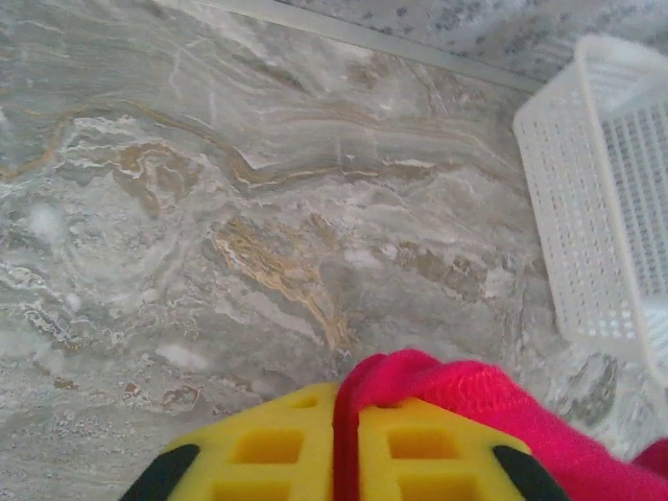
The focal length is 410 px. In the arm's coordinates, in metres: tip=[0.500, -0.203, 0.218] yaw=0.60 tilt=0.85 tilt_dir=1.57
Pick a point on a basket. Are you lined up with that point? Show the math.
Basket: pixel (592, 130)
Spot straight below the gripper: (178, 365)
Gap right in the image ~ 0.329 m
Gap up in the image ~ 0.206 m
Image right, in the arm's axes = (cos(yaw), sin(yaw)) = (cos(0.60), sin(0.60)) = (0.825, 0.565)
Image up, in the arm's axes = (-sin(yaw), cos(yaw)) = (-0.565, 0.825)
Move = gap right * image right + gap up * image up = 0.329 * (0.825, 0.565) + 0.206 * (-0.565, 0.825) = (0.155, 0.356) m
Goal = tip + move = (0.500, -0.203) + (0.155, 0.356) = (0.655, 0.153) m
Length of the move = sqrt(0.155**2 + 0.356**2) = 0.388 m
Lined up (within 0.02 m)? 0.388 >= 0.02, so no
